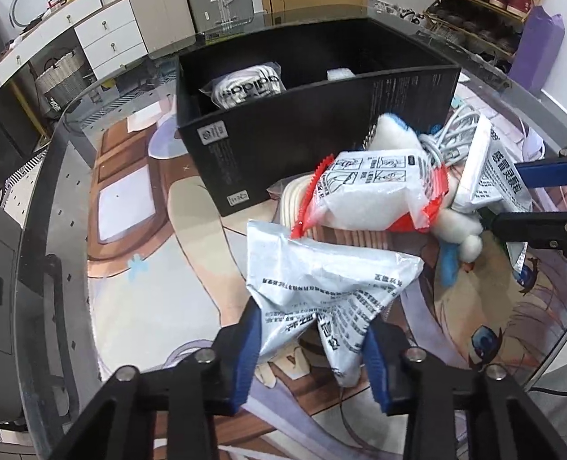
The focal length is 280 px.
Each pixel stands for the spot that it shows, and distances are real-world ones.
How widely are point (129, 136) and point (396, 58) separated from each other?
0.892 ft

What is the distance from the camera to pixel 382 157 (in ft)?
0.383

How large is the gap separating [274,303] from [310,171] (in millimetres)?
92

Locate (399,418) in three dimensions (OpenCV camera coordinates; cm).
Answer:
(5.4, 9.3, 10.2)

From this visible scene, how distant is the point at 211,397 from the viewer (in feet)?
0.213

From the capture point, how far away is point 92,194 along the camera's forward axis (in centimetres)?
21.3

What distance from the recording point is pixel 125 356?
0.135 metres

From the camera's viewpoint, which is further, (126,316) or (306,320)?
(126,316)

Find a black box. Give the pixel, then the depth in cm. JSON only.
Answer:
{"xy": [313, 135], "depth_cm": 14.7}

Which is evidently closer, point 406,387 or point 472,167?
point 406,387

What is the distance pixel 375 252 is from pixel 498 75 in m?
0.407

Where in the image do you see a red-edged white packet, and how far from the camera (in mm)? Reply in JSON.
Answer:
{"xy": [375, 196], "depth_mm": 104}

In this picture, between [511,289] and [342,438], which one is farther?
[511,289]

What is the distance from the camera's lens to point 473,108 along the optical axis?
21.8 cm

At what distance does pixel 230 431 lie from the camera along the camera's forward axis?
0.110 m

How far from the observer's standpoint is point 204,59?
7.33 inches

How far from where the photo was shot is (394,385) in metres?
0.065

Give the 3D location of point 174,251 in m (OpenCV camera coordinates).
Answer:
(-0.071, 0.014, 0.169)

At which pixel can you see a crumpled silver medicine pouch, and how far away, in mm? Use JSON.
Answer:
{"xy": [331, 288], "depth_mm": 104}

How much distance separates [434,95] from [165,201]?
20.3 centimetres
